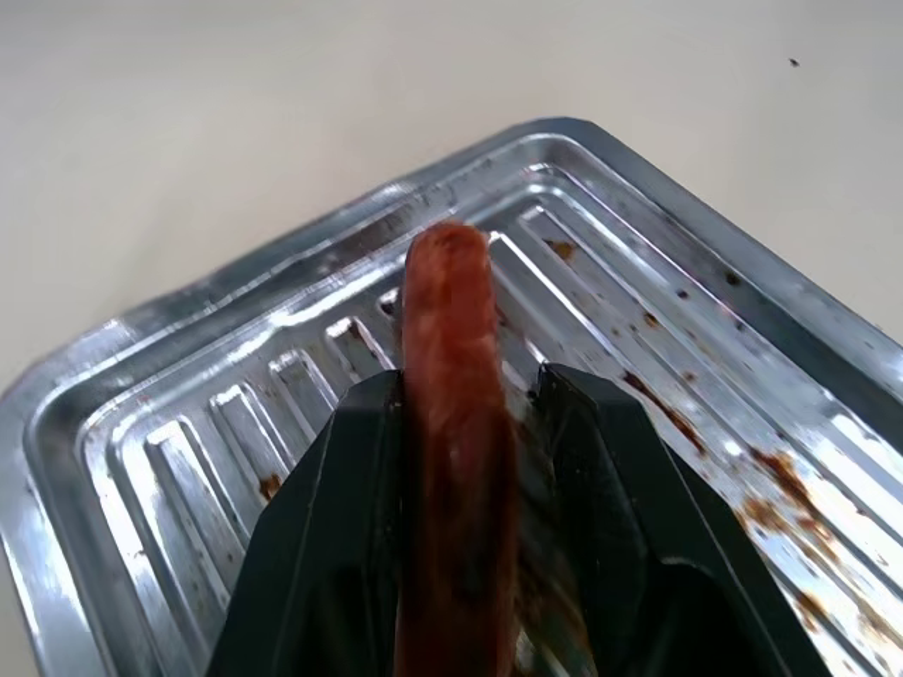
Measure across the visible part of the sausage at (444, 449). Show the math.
Real size ≈ 1.6 cm
Endpoints: (406, 448), (516, 451)
Size in the image = √((516 - 406)² + (451 - 448)²) = 110 px
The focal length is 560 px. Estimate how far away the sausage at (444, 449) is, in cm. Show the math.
Depth = focal length × real size / size in the image = 560 × 1.6 / 110 = 8.1 cm
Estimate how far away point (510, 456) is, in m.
0.083
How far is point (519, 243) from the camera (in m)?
0.128
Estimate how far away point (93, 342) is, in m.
0.105
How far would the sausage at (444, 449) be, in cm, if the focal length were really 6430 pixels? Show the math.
Depth = focal length × real size / size in the image = 6430 × 1.6 / 110 = 93.5 cm
